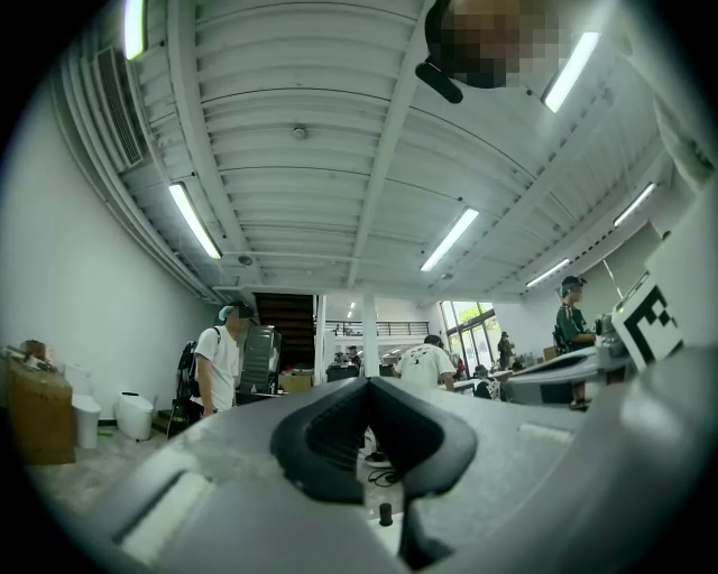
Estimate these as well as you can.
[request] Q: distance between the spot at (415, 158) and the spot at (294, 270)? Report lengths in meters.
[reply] 2.45
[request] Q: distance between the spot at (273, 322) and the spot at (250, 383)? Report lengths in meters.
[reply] 1.48
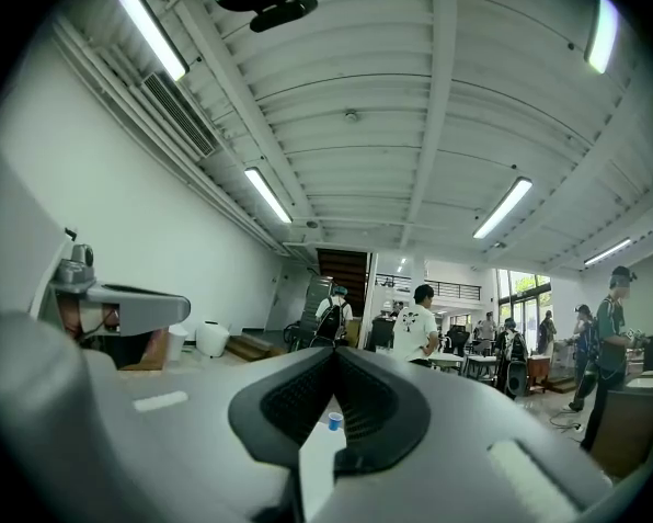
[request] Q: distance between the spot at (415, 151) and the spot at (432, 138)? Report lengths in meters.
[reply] 0.32
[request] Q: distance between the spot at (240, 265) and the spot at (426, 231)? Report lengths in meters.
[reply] 3.74
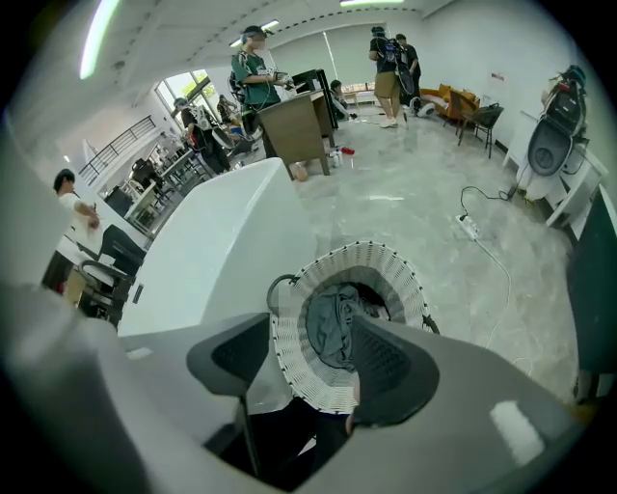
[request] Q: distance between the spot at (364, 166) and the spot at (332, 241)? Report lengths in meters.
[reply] 0.94
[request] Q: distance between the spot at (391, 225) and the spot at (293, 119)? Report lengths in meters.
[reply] 1.10
